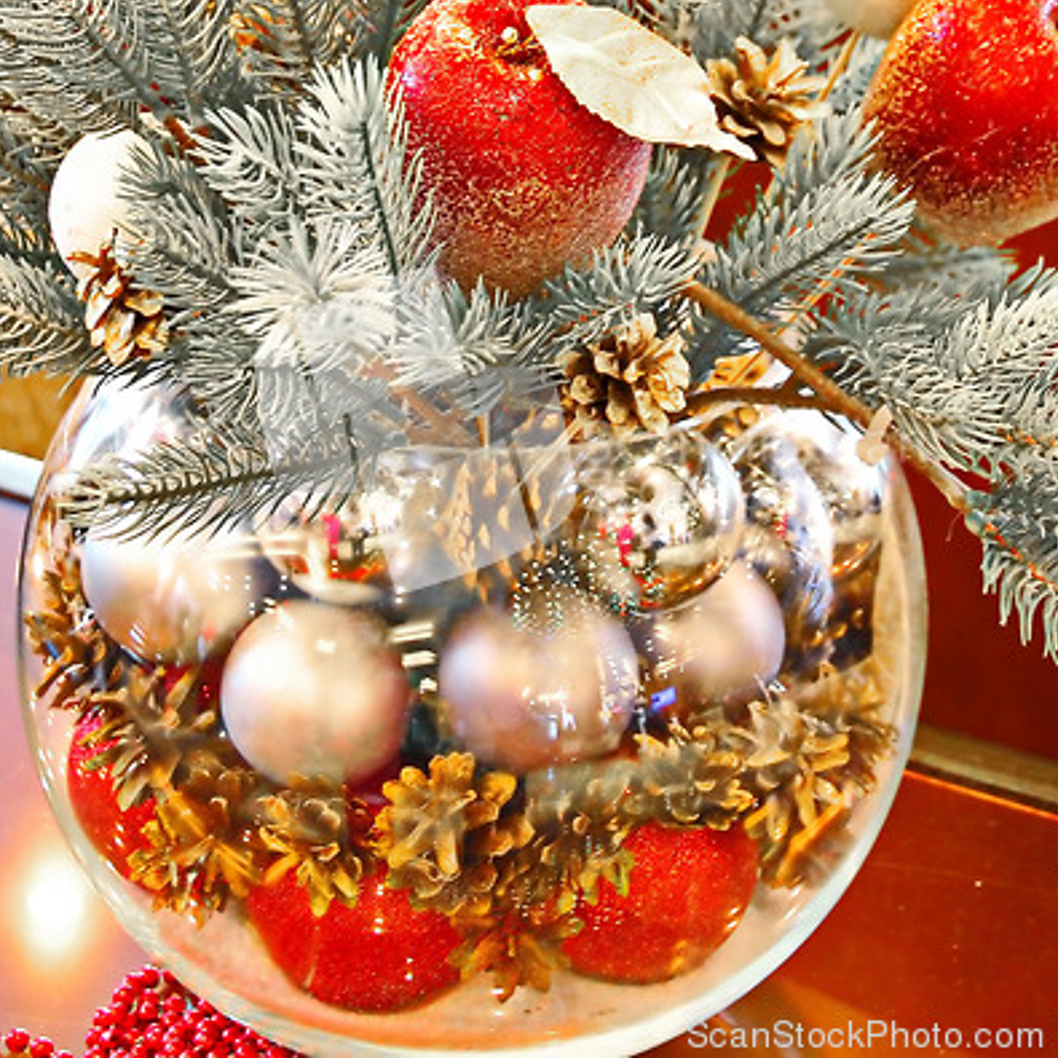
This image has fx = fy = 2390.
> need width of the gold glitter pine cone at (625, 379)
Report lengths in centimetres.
4 cm
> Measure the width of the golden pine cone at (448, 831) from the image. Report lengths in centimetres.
That'd be about 4 cm.
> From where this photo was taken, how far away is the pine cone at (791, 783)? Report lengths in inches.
Somewhere near 28 in.
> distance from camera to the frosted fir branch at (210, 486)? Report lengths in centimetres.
That's 66 cm.
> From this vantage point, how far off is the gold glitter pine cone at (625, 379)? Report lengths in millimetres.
Depth: 648 mm.
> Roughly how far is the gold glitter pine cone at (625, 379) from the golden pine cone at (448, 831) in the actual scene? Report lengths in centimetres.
The distance is about 14 cm.
